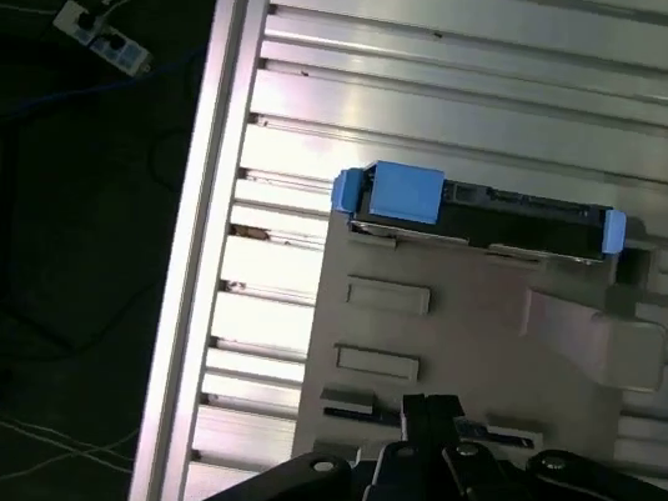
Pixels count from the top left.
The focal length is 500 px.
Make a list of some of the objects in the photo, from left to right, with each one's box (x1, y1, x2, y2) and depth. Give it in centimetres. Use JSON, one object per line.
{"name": "white power strip", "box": [54, 0, 152, 76], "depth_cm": 115.3}
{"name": "gray metal panel", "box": [295, 214, 621, 459], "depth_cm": 33.8}

